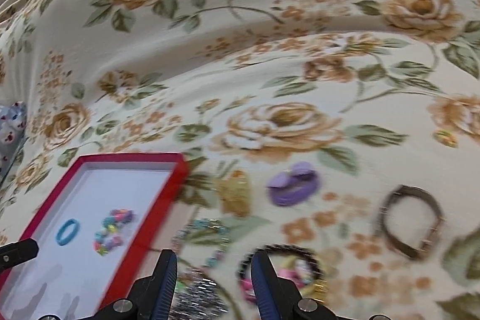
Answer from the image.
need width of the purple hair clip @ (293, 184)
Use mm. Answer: 31mm
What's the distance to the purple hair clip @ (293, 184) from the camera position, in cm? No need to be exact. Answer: 23cm
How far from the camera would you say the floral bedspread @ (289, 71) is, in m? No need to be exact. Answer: 0.37m
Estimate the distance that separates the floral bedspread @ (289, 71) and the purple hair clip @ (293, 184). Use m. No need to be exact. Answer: 0.24m
